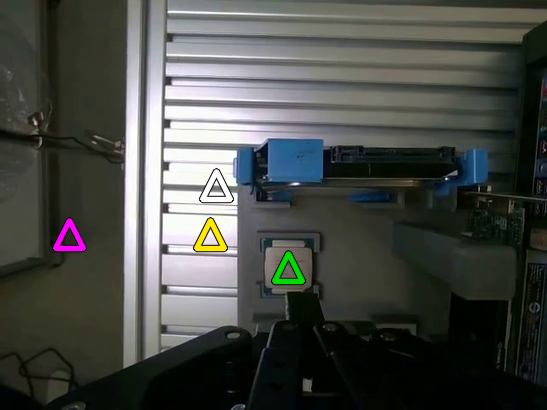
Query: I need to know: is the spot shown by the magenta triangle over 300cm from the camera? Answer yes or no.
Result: No
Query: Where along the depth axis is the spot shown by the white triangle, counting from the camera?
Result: 32cm
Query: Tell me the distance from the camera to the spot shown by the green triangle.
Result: 30cm
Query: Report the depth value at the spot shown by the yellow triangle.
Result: 32cm
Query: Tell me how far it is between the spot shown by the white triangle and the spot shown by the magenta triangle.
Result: 106cm
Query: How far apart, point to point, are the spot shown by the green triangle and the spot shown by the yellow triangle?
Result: 8cm
